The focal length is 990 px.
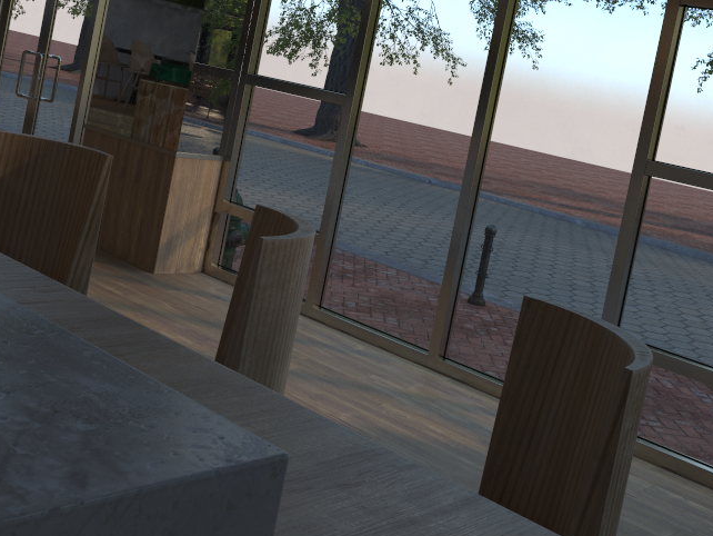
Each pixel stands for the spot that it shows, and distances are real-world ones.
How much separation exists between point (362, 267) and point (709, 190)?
215cm

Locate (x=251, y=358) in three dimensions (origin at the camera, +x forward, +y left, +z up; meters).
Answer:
(2.05, 0.21, -0.18)

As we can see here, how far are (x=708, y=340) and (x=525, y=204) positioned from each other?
1161 millimetres

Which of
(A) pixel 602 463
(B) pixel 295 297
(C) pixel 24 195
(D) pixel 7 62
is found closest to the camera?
(A) pixel 602 463

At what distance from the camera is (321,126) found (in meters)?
6.02

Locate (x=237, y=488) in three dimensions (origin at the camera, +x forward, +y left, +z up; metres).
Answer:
(0.69, 0.08, -0.14)

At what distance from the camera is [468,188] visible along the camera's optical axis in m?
5.21

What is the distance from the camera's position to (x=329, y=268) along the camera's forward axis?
5.99 metres

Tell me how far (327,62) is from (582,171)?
6.32 ft

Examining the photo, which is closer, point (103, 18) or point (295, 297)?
point (295, 297)

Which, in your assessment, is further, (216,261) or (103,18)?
(103,18)

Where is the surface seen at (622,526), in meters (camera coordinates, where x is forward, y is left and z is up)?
(3.79, -1.01, -0.97)

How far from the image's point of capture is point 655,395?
180 inches

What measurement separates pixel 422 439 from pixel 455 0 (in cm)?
242

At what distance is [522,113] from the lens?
503 centimetres

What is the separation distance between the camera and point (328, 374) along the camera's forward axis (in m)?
5.00

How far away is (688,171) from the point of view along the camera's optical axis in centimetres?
437

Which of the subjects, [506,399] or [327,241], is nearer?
[506,399]

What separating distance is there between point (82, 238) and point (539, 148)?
9.12 feet

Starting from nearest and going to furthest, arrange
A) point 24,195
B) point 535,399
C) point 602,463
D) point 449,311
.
point 602,463
point 535,399
point 24,195
point 449,311

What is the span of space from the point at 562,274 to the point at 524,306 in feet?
10.2

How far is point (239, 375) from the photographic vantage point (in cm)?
135

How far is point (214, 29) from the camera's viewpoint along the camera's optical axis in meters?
6.19
